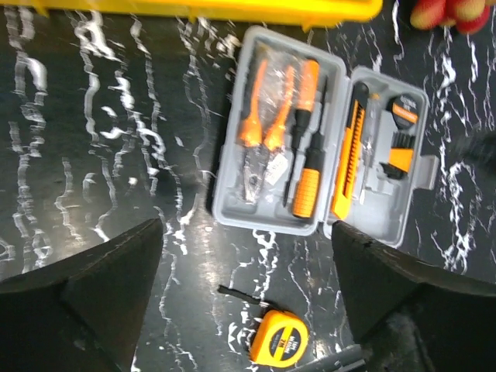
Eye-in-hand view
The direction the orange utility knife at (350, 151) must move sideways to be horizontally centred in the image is left.
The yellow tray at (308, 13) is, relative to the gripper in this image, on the right.
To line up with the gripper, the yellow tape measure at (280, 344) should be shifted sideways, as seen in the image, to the left.
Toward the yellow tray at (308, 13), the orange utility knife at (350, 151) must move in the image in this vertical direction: up.
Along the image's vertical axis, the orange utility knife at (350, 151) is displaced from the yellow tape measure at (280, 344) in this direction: up.
